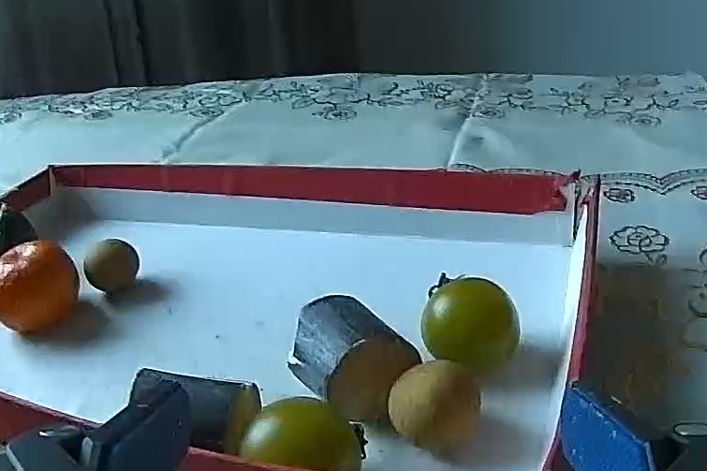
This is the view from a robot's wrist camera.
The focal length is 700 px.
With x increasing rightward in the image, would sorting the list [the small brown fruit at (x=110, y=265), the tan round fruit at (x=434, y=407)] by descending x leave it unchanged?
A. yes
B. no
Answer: B. no
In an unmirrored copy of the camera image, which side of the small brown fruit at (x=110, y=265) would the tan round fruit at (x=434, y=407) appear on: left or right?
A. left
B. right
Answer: B. right
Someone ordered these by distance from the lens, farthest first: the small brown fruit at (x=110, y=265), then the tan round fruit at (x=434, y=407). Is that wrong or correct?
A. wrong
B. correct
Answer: B. correct
